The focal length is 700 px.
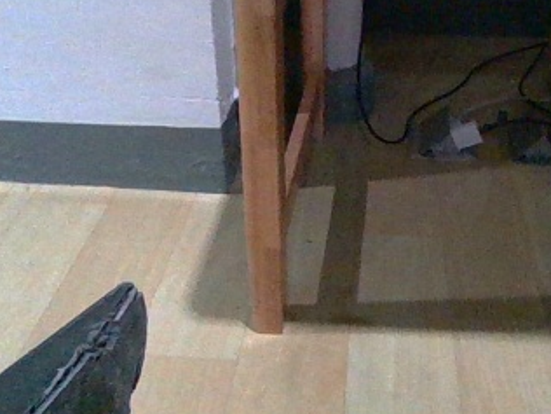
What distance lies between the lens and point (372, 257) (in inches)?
35.65

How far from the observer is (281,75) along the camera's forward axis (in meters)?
0.671

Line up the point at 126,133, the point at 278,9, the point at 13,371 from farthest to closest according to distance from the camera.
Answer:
1. the point at 126,133
2. the point at 278,9
3. the point at 13,371

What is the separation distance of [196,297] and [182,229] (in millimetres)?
136

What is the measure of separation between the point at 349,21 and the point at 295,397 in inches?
27.97

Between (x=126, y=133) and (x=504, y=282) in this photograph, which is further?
(x=126, y=133)

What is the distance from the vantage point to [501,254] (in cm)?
90.0

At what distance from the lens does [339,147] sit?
44.31 inches

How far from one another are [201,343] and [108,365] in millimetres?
722

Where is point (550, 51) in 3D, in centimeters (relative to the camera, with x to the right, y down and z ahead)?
(56.5, -31.9, 136.3)

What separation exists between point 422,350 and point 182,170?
525 mm

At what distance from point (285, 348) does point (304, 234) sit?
0.200 m

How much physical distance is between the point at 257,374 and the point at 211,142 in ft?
1.505

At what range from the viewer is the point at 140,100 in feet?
3.878

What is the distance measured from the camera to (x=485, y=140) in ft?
3.731

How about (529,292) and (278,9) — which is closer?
(278,9)

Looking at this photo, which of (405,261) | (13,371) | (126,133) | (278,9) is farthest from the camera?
(126,133)

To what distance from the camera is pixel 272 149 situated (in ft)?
2.275

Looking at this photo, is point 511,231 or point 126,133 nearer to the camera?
point 511,231

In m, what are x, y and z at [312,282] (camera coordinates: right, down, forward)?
(0.049, 0.092, 0.872)

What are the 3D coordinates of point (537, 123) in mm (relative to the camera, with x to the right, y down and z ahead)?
(461, -147, 1174)

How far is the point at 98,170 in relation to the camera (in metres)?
1.139

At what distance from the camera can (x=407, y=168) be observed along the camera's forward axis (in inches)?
42.22
